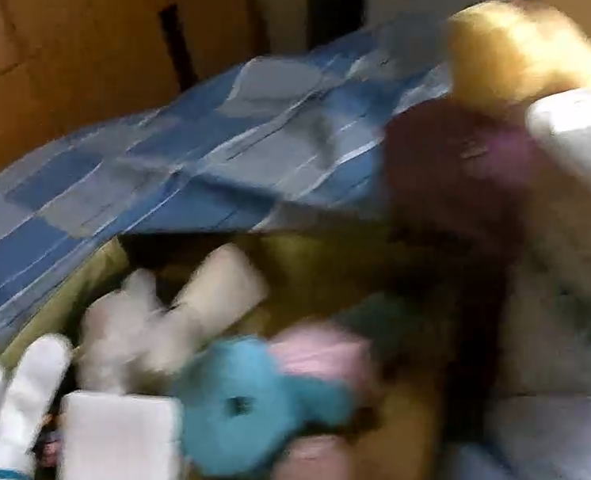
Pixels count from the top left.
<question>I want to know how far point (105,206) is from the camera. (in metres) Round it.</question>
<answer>Estimated at 0.54 m.</answer>
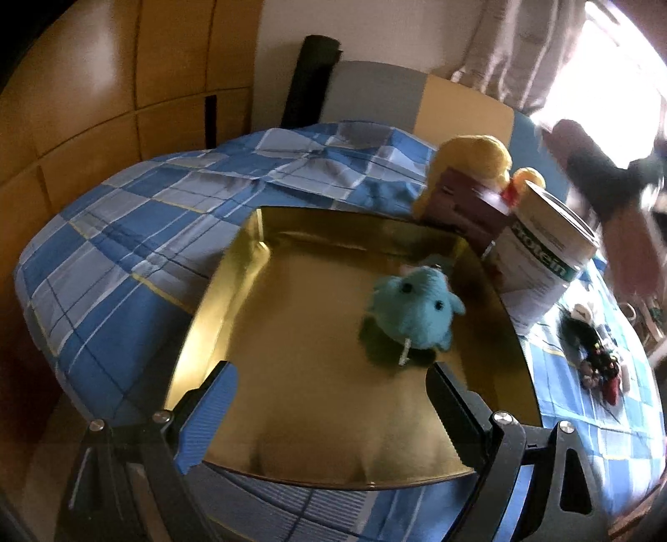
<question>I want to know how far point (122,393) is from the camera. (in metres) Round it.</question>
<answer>Estimated at 0.16 m.</answer>
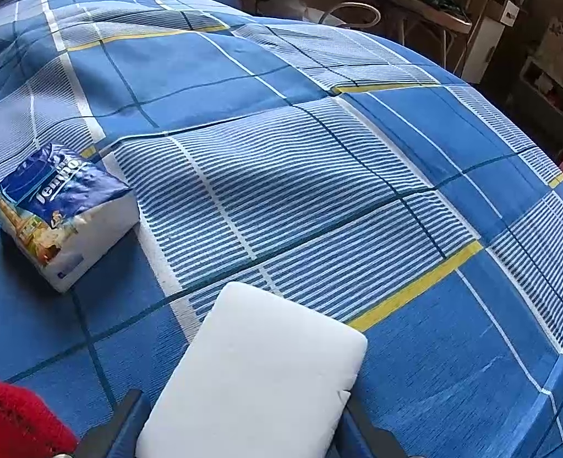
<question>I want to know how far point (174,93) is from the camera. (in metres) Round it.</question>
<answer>Estimated at 0.23 m.</answer>
